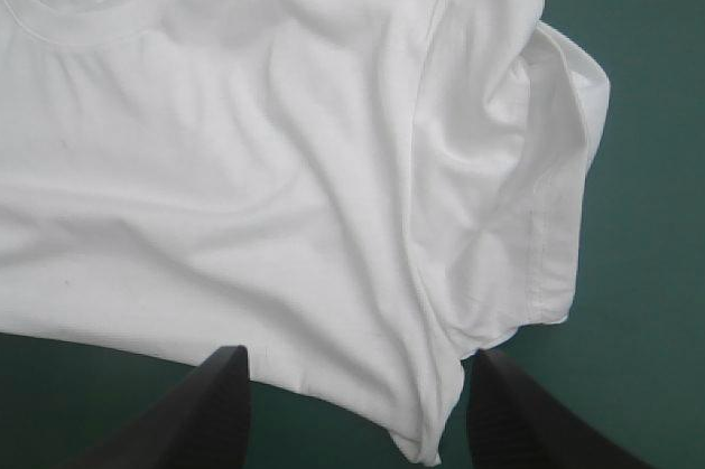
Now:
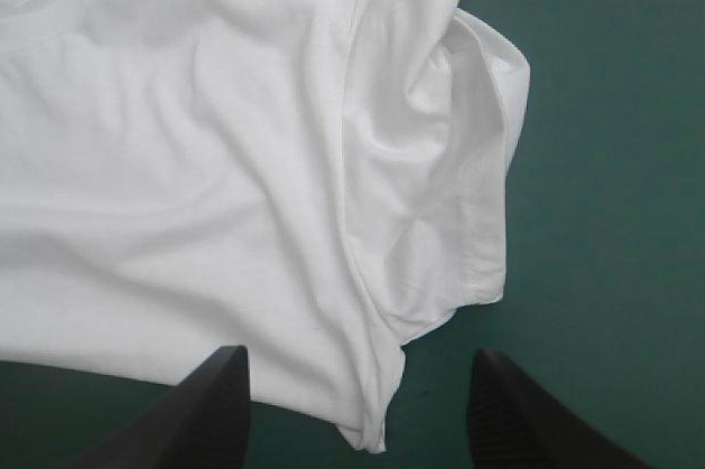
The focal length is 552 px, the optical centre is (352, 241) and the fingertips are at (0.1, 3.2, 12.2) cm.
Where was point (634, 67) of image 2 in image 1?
out of view
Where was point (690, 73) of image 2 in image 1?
out of view
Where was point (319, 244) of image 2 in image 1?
[383, 251]
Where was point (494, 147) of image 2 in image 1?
[574, 163]
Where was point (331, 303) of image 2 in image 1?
[392, 311]
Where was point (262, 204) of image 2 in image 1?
[329, 207]
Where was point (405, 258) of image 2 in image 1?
[470, 270]
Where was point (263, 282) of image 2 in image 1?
[327, 284]
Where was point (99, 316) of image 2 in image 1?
[166, 304]
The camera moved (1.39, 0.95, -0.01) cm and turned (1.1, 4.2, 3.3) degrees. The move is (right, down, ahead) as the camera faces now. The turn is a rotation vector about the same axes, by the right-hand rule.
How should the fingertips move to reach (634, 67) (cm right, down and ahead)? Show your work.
Same point in image 1: out of view, so can't triangulate
Depth ≈ 29.1 cm
Right of the camera ≈ 14.7 cm
Down from the camera ≈ -9.1 cm
From the fingertips = (right, down, depth) − fingertips = (14.7, -9.1, 29.1) − (0.1, 3.2, 12.2) = (14.6, -12.3, 16.9) cm
Would the fingertips close on that exact spot? no
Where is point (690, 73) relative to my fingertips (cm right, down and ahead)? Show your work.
Same point in image 1: out of view, so can't triangulate
Depth ≈ 28.7 cm
Right of the camera ≈ 17.4 cm
Down from the camera ≈ -8.7 cm
From the fingertips = (right, down, depth) − fingertips = (17.4, -8.7, 28.7) − (0.1, 3.2, 12.2) = (17.3, -11.9, 16.5) cm
Would the fingertips close on that exact spot? no
